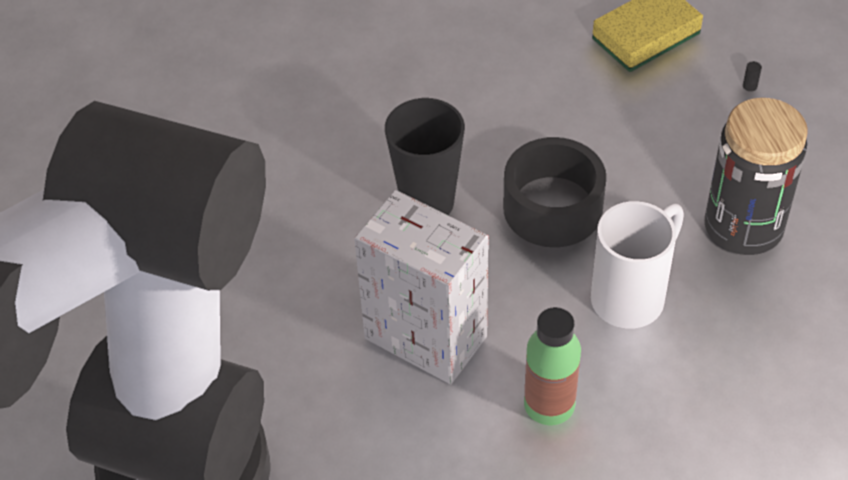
Input: Which of the two, the bottle at (552,368) or the cap at (752,76), is further from the camera?
Output: The cap is farther.
Input: Which of the two, the spot at pixel (437,368) or the spot at pixel (212,90), is further from the camera?
Output: The spot at pixel (212,90) is farther.
Input: Which of the two, the spot at pixel (537,42) or the spot at pixel (369,336), is further from the camera?
Output: The spot at pixel (537,42) is farther.
Input: Next, the distance between the cup at (426,137) and the bottle at (552,368).
Output: I get 0.29 meters.
Input: Tell me the distance between the camera and the cup at (426,137).
Output: Approximately 1.37 meters.
